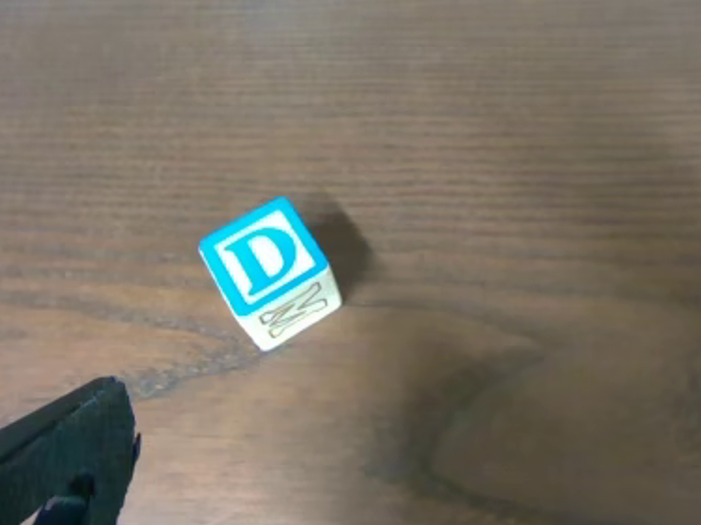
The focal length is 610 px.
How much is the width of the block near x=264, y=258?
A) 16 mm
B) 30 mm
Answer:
B
